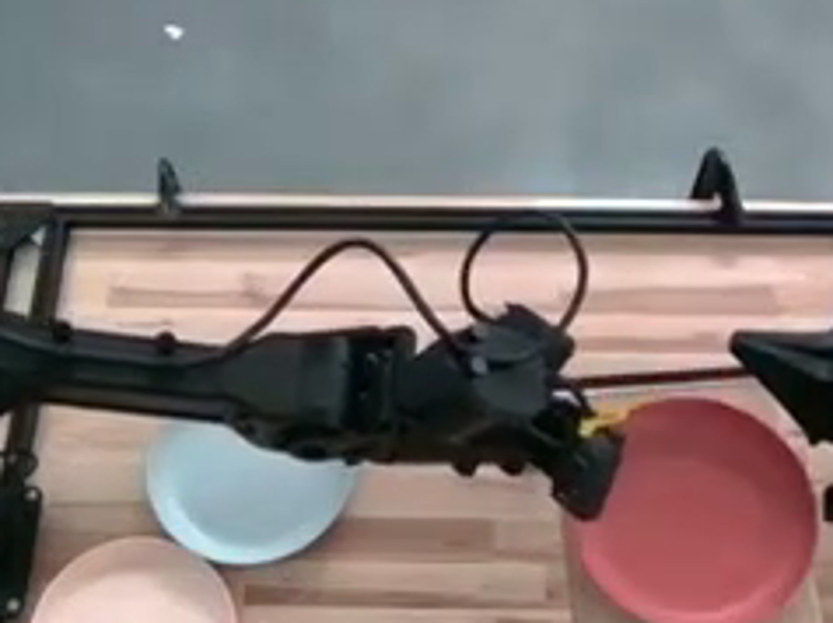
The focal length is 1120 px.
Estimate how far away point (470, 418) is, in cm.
67.3
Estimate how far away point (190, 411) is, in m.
0.69
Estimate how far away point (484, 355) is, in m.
0.67
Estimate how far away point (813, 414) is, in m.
0.68
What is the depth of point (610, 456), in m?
0.72
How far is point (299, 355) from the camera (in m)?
0.69
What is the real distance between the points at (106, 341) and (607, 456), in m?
0.32
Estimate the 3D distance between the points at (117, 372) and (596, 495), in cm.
31.3
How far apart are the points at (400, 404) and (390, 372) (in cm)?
2.2
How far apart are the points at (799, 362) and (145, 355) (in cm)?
39.4
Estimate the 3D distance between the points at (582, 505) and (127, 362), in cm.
30.4
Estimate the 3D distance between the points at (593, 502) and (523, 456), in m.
0.07
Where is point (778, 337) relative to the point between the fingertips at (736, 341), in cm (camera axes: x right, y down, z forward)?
2.5, -0.2, -0.3
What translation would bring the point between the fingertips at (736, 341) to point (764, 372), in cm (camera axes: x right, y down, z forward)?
1.7, 1.9, -0.2
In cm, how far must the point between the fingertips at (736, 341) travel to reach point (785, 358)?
3.1
